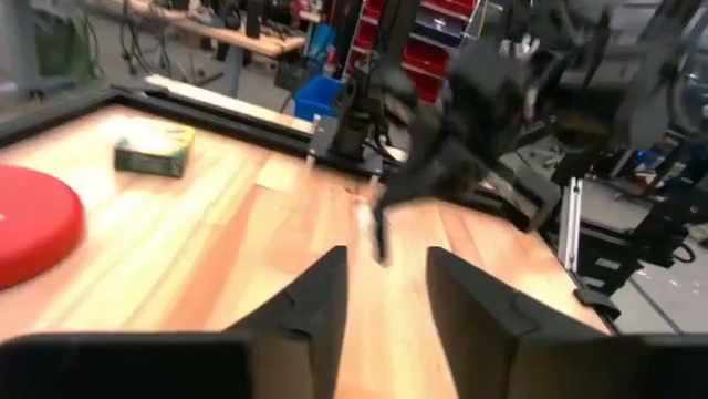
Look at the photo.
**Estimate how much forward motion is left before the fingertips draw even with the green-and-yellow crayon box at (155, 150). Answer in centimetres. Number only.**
31.9

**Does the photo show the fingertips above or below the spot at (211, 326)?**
Above

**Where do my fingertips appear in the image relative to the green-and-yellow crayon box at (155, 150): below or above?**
Below

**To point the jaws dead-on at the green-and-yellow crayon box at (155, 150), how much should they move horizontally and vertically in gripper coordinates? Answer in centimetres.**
left: 25.0, down: 3.0

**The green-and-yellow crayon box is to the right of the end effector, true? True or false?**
False

